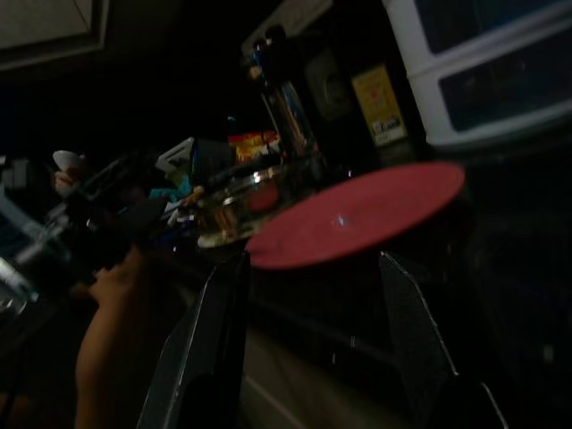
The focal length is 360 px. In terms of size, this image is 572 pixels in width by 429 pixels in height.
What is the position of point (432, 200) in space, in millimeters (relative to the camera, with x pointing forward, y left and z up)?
(284, -114, 4)

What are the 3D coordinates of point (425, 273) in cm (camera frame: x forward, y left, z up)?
(9.1, -3.5, -1.7)

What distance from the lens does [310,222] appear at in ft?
1.34

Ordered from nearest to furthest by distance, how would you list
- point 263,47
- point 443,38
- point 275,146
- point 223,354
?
point 223,354, point 443,38, point 263,47, point 275,146

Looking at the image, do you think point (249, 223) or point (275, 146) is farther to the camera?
point (275, 146)

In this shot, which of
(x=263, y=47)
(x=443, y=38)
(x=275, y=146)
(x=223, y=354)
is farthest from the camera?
(x=275, y=146)

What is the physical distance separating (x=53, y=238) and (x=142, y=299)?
0.44 m

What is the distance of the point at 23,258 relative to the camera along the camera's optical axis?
261 mm

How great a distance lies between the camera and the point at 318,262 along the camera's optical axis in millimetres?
267

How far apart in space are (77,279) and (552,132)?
0.49m

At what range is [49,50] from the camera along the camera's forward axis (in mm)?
1087

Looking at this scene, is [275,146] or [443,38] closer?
[443,38]

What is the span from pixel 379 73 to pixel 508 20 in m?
0.31

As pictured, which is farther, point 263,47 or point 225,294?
point 263,47

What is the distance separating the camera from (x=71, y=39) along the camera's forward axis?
1081 millimetres

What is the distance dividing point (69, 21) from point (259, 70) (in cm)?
70.7

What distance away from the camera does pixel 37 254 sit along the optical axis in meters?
0.26

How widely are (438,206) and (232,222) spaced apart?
288 mm

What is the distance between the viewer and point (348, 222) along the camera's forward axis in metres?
0.36

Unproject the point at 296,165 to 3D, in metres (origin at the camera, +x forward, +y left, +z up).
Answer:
(0.528, -0.013, 0.058)

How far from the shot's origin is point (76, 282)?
27.1 cm

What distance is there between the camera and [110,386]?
622 millimetres

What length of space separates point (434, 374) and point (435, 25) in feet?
1.56
